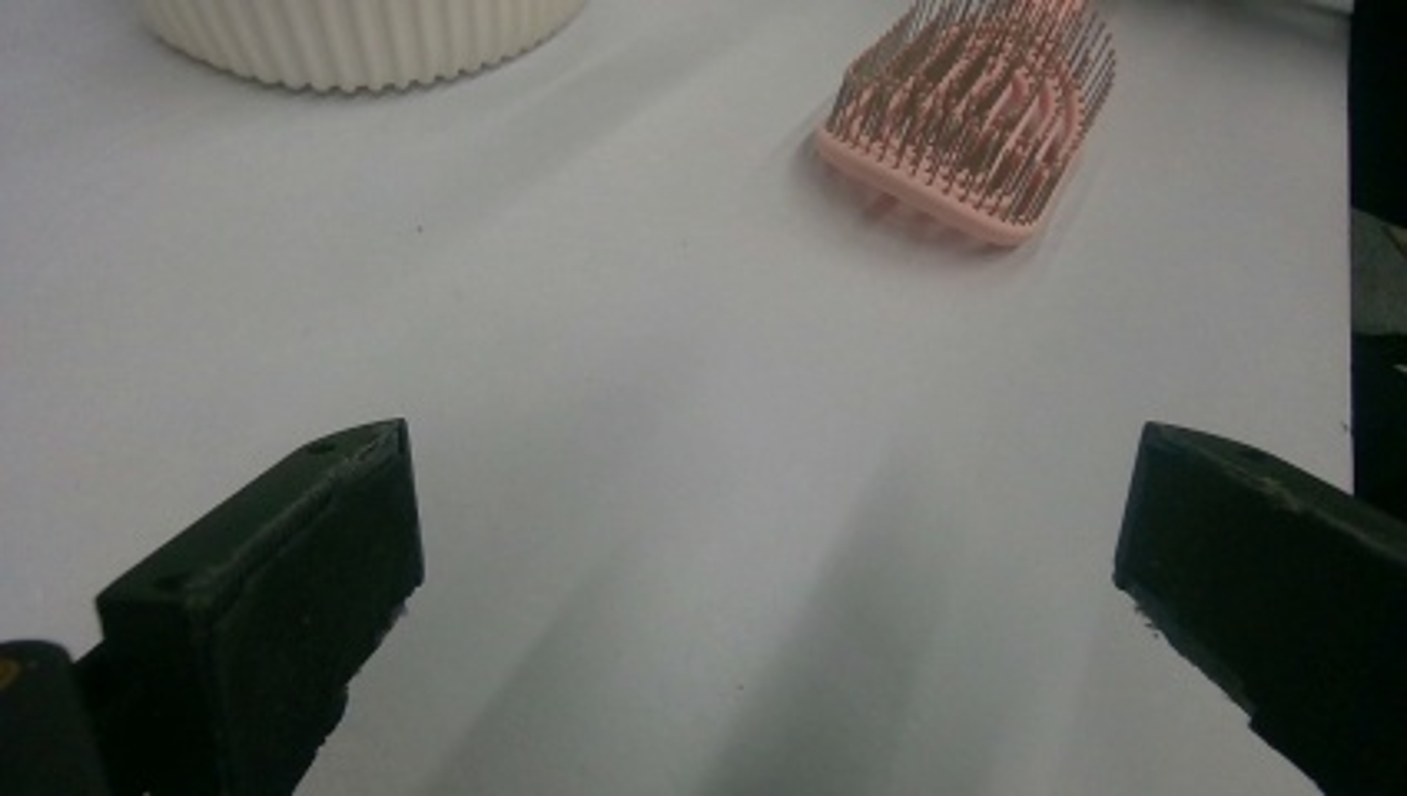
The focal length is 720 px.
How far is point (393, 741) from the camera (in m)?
0.11
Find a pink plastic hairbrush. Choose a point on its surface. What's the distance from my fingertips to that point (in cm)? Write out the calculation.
Where the fingertips would meet: pixel (765, 446), depth ≈ 11.4 cm
Pink plastic hairbrush: pixel (973, 91), depth ≈ 23.2 cm
Forward = object depth - fingertip depth = 23.2 - 11.4 = 11.8 cm
Right of the fingertips ≈ 7.8 cm
Down from the fingertips ≈ -10.7 cm
Distance = sqrt(forward^2 + right^2 + down^2) = sqrt(11.8^2 + 7.8^2 + (-10.7)^2) = 17.7 cm
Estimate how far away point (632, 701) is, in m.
0.12
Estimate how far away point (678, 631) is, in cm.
13.1
